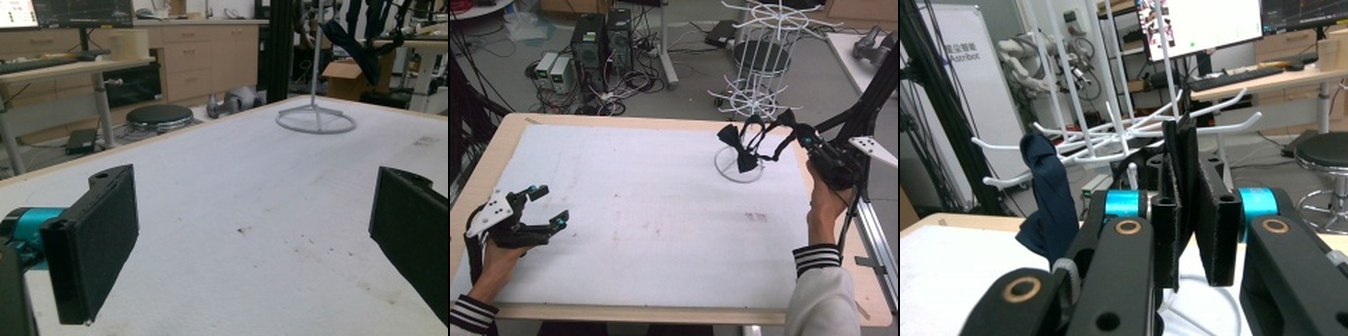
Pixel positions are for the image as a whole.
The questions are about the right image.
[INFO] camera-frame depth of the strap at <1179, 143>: 3.9 inches.
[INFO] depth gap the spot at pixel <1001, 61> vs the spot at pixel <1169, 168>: 99.9 inches.
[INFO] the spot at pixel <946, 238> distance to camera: 24.3 inches.
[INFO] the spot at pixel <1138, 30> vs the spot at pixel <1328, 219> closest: The spot at pixel <1328, 219>.
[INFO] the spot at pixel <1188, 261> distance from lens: 15.0 inches.
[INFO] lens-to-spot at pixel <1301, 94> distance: 78.2 inches.
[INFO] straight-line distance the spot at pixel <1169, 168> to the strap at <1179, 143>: 0.4 inches.
